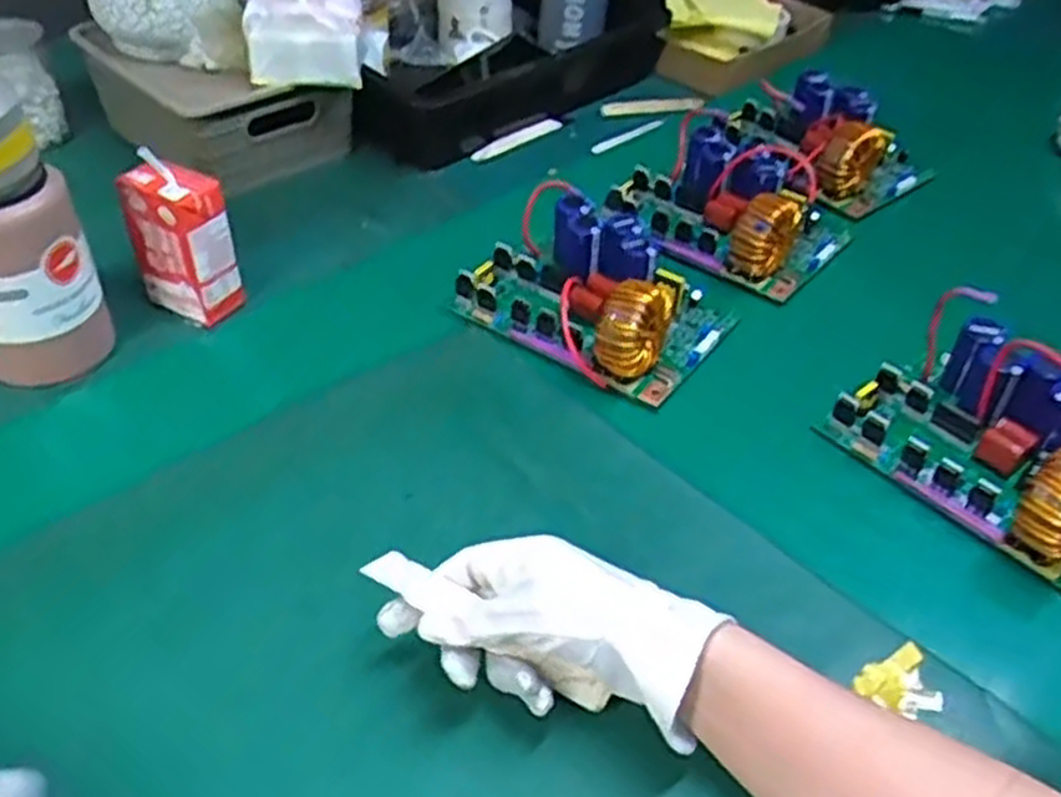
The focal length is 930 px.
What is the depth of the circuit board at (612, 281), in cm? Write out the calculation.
Edge pixels: (498, 242), (713, 350)
Real size ≈ 18.4 cm
Apparent size = √((713 − 498)² + (350 − 242)²) = 241 px
Depth = focal length × real size ÷ apparent size = 930 × 18.4 ÷ 241 = 71.0 cm
